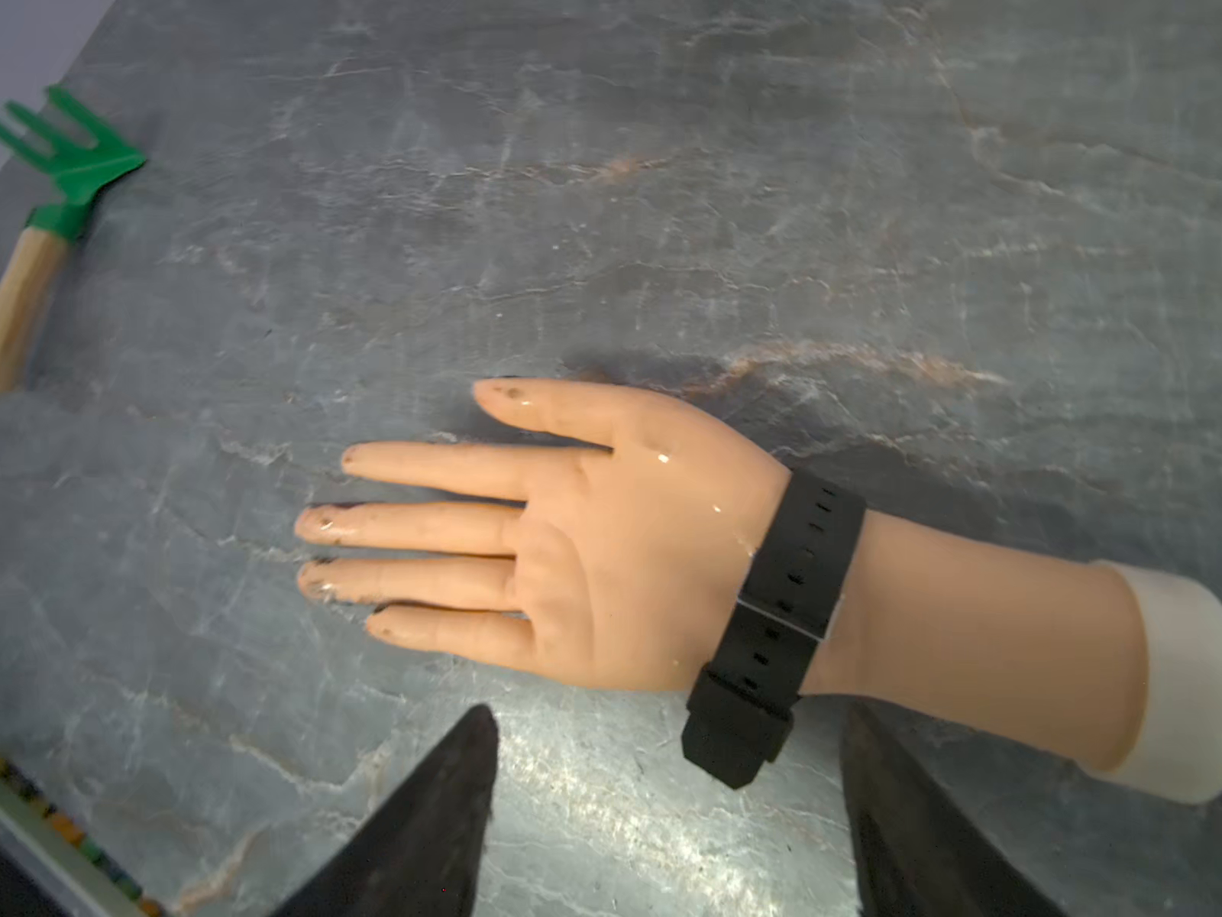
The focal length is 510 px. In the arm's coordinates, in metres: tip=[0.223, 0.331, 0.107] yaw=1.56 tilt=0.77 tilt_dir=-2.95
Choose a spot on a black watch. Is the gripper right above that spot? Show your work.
Black watch: at (744, 695)
Going straight down, the gripper lands at: (694, 706)
Gap right in the picture ≈ 0.013 m
Gap up in the picture ≈ 0.002 m
Picture right, in the arm's axes = (cos(yaw), sin(yaw)) = (cos(1.56), sin(1.56)) = (0.011, 1.000)
Picture up, in the arm's axes = (-sin(yaw), cos(yaw)) = (-1.000, 0.011)
Move = gap right × picture right + gap up × picture up = 0.013 × (0.011, 1.000) + 0.002 × (-1.000, 0.011) = (-0.002, 0.013) m
New position = tip + move = (0.223, 0.331) + (-0.002, 0.013) = (0.221, 0.344) m
Distance to move = √((-0.002)² + 0.013²) = 0.013 m
Lined up (within 0.02 m)? 0.013 < 0.02, so yes
